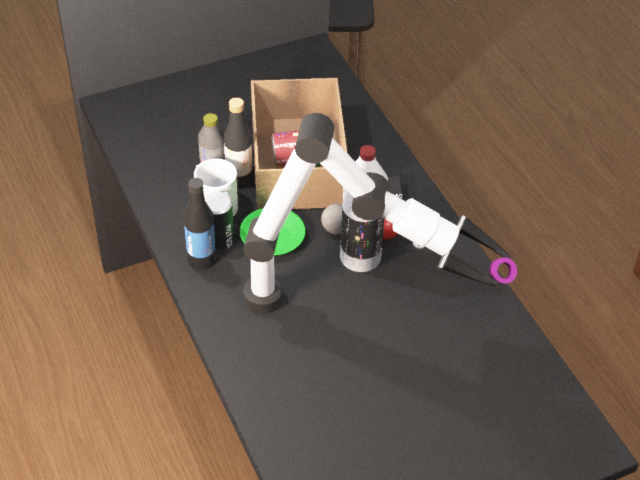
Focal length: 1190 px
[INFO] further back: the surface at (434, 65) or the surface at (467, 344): surface at (434, 65)
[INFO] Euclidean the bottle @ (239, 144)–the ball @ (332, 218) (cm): 26
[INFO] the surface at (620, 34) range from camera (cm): 413
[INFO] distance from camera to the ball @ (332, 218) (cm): 254
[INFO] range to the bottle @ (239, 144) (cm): 257
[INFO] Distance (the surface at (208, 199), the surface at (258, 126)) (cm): 39
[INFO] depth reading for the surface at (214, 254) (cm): 250
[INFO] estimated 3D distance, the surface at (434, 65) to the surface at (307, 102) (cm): 130
